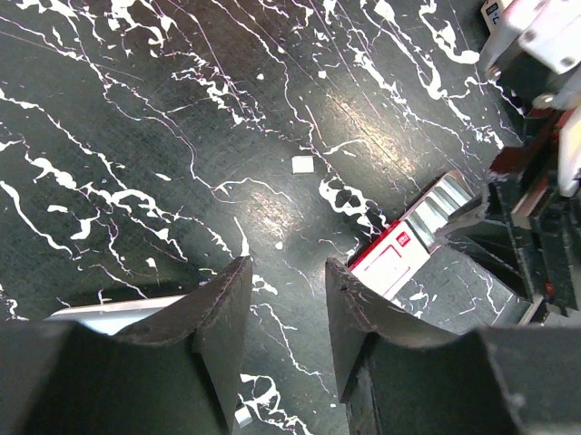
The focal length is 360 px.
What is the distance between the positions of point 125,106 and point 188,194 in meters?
0.072

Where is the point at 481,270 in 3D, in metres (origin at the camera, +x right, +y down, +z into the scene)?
(0.168, 0.044, 0.310)

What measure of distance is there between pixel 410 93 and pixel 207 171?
0.588 ft

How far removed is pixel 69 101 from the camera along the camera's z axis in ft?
0.755

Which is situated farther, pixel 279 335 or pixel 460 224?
pixel 279 335

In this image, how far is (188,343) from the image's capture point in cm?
6.2

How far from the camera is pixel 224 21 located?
0.255 metres

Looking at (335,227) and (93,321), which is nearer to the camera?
(93,321)

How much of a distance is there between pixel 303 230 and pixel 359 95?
117mm

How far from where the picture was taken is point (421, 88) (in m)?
0.296

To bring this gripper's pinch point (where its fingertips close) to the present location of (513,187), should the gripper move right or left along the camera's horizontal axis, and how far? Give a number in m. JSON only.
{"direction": "right", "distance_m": 0.096}

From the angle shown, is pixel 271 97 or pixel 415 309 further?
pixel 415 309

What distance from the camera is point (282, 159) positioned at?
266 mm

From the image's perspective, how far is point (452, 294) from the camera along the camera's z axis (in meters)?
0.303

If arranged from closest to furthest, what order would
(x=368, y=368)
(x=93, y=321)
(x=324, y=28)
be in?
(x=368, y=368) < (x=93, y=321) < (x=324, y=28)

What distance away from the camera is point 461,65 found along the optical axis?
12.05 inches

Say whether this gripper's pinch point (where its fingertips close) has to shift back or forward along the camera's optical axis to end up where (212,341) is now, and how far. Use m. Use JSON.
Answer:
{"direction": "back", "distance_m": 0.073}

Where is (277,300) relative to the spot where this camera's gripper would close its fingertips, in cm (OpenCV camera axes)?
(-0.9, 4.0, 11.5)

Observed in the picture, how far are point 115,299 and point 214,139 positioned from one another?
0.129 metres

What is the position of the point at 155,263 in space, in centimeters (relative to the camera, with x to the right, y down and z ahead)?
(-9.4, 2.9, 24.3)

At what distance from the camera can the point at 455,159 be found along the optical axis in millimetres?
304

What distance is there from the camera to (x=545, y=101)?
0.124 metres

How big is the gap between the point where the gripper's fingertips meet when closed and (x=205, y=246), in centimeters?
11.8

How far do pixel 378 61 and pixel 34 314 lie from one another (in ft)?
1.013

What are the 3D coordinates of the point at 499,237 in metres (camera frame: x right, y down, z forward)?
(0.121, 0.010, 0.205)

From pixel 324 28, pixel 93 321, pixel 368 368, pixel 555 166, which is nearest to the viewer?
pixel 368 368

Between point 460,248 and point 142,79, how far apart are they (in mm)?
249
